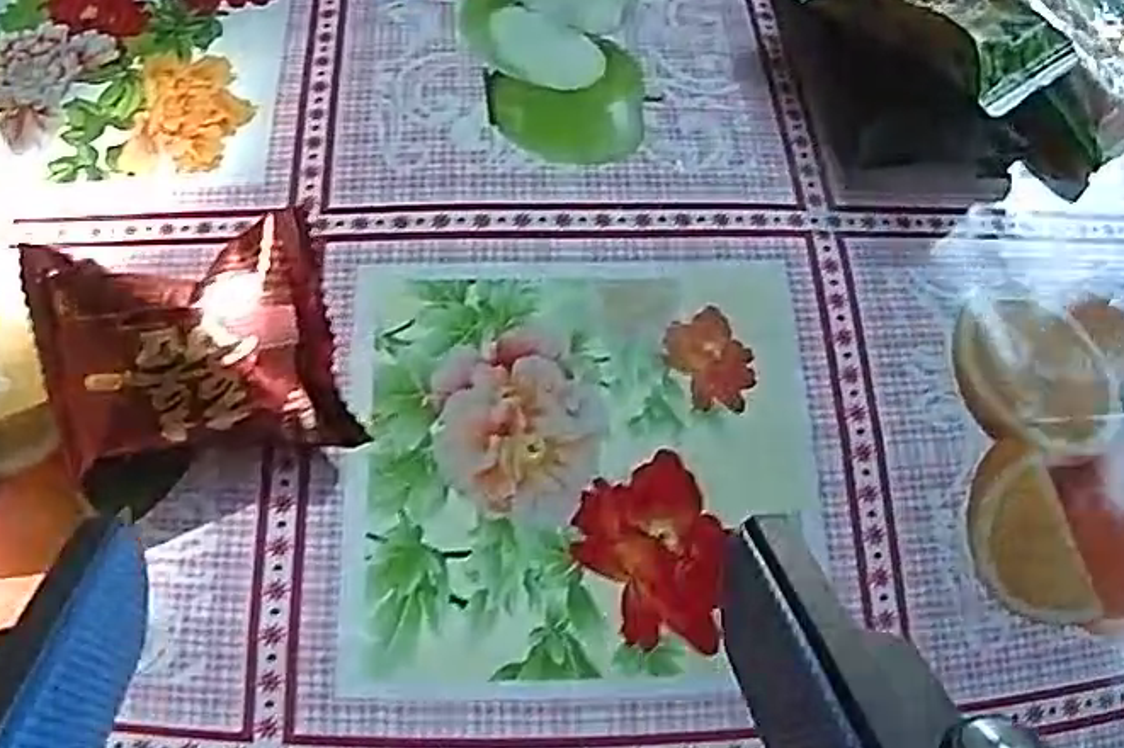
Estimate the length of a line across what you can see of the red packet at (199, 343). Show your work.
Real size ≈ 5.9 cm
Edge pixels: (43, 365), (326, 326)
Apparent size = √((326 − 43)² + (365 − 326)²) = 286 px
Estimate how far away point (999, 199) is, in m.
0.24
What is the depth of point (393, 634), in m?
0.19
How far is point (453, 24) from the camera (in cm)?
27.4
